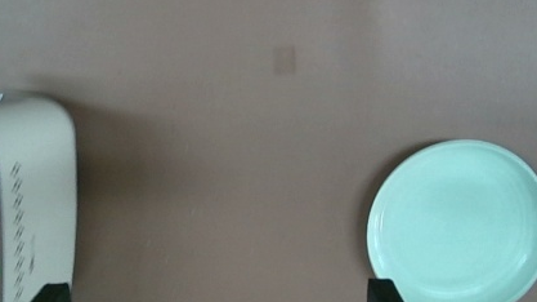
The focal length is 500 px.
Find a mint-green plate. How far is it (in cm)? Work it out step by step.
Pixel: (460, 226)
Endpoints: (397, 166), (525, 294)
Span in the image = √((525 − 397)² + (294 − 166)²) = 181 px
Actual span ≈ 19.9 cm
Depth = focal length × actual span ÷ span in the image = 500 × 19.9 ÷ 181 = 55.0 cm
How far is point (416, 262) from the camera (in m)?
0.55
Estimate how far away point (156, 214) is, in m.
0.56
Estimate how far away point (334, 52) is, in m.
0.54
